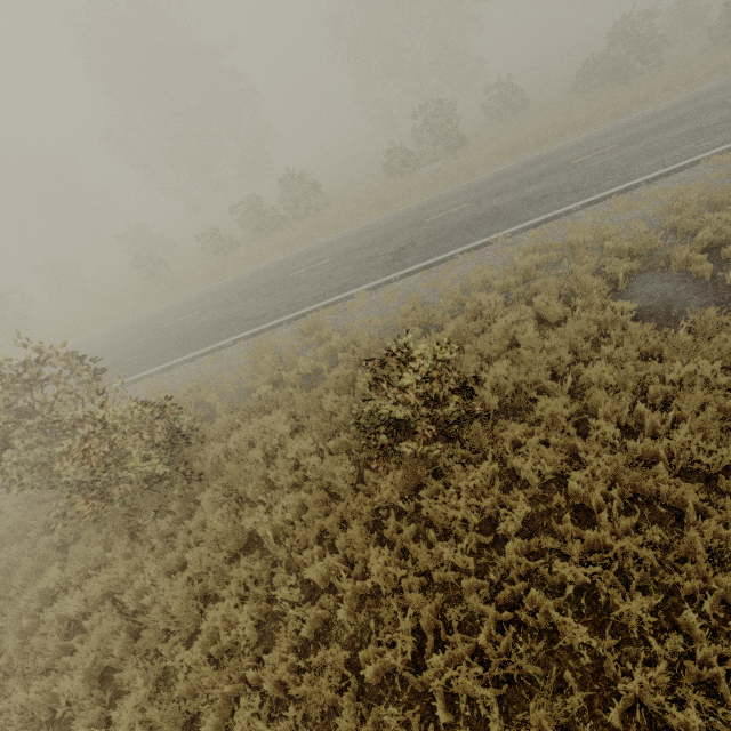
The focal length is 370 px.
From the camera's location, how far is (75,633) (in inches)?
229

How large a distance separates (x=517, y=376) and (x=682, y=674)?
3.84 m

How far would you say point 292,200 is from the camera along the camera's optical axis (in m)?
22.8

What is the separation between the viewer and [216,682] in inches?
173

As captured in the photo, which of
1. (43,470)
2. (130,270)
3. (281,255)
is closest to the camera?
(43,470)

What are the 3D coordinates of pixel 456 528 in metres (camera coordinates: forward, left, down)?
(4.76, -1.18, 2.12)

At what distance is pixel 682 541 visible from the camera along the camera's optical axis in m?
3.88

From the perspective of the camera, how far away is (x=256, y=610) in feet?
16.0

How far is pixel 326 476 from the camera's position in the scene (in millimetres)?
6227

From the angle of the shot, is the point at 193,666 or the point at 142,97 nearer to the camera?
the point at 193,666

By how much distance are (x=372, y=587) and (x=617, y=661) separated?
2.67 metres

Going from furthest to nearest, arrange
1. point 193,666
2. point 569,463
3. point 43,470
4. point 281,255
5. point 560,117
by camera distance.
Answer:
point 560,117 → point 281,255 → point 43,470 → point 569,463 → point 193,666

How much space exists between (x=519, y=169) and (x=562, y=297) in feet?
34.5

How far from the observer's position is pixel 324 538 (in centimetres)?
562

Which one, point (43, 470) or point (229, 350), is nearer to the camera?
point (43, 470)

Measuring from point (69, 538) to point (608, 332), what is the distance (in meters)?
11.5

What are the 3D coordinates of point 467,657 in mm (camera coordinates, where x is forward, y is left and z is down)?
(3691, -1032, 2947)

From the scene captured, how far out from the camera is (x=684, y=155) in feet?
36.8

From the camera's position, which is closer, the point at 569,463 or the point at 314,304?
the point at 569,463

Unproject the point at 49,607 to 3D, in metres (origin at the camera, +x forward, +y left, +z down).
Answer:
(5.91, 5.11, 3.91)
